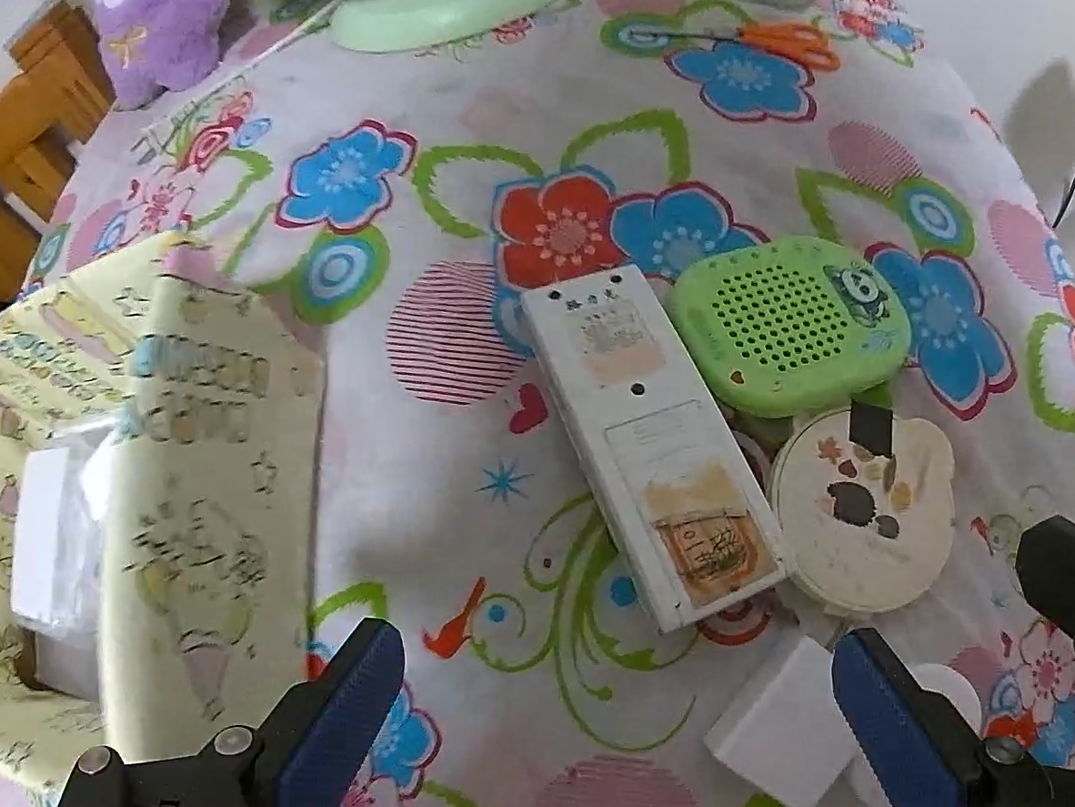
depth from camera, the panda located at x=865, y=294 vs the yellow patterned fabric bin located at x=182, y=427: farther
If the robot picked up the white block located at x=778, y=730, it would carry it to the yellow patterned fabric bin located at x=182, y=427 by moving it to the left in the frame.
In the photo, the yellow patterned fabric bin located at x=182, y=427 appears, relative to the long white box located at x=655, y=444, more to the left.
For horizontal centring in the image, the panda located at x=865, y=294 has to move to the left.
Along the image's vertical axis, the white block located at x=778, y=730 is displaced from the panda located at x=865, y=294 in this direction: down.
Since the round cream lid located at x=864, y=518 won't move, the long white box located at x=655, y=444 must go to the right in the image to meet it.
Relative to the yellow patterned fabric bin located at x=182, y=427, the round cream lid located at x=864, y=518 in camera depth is farther.
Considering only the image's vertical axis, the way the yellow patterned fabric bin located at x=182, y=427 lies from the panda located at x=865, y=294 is down.
